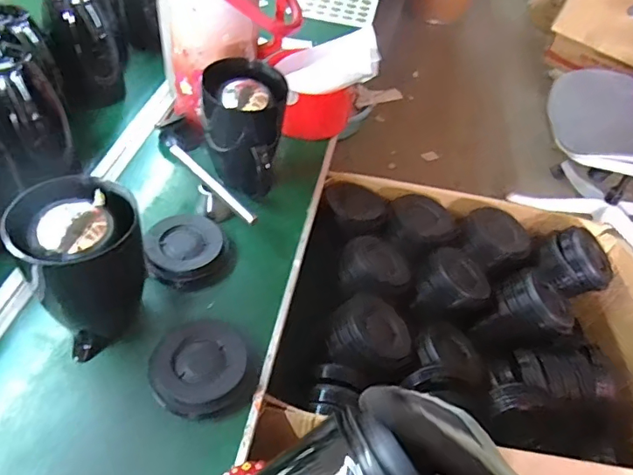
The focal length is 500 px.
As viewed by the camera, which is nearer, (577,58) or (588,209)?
(588,209)

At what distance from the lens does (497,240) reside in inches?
35.23

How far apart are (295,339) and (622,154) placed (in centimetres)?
143.0

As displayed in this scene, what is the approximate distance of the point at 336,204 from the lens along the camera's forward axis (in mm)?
888

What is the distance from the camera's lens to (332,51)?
100.7 cm

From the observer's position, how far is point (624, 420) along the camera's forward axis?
2.570ft

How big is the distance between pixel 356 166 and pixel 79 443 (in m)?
1.904

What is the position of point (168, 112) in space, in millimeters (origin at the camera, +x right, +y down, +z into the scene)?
(-289, -244, 969)

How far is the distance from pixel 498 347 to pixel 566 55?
6.330 ft

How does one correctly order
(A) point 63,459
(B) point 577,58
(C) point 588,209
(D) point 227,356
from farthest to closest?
1. (B) point 577,58
2. (C) point 588,209
3. (D) point 227,356
4. (A) point 63,459

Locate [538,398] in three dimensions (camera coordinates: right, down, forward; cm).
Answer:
(33.4, 24.3, 74.9)

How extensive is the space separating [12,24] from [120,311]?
0.516m

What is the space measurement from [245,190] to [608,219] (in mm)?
1681

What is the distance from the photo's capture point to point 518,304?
82.9 cm

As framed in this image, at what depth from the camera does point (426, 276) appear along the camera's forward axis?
83.8 centimetres

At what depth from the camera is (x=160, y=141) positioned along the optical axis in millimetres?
908

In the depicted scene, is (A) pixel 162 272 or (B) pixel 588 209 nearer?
(A) pixel 162 272

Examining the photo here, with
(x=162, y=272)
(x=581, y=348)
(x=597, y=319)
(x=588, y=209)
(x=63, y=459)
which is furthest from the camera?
(x=588, y=209)

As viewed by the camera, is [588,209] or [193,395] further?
[588,209]

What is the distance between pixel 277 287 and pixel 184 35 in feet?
1.505

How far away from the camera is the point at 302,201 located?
86.2cm

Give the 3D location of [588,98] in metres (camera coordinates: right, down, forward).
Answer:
(0.910, -0.466, 1.661)

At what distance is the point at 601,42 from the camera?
2071mm
